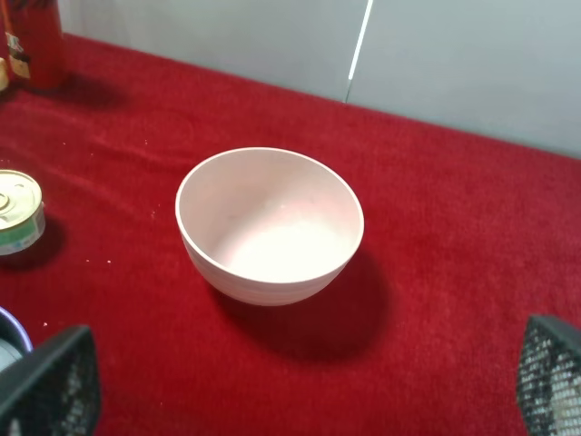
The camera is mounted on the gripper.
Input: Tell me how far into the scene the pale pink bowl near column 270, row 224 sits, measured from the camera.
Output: 50.1 cm from the camera.
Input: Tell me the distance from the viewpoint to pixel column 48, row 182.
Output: It's roughly 51.0 cm from the lens.
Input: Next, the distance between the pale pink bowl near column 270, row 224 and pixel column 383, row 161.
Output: Estimated: 18.0 cm.
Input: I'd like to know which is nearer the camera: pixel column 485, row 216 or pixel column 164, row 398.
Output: Pixel column 164, row 398, I think.
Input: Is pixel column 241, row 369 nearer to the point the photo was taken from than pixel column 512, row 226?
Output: yes
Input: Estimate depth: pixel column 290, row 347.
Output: The depth is 42.9 cm.
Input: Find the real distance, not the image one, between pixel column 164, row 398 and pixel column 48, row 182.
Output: Straight line: 24.2 cm.
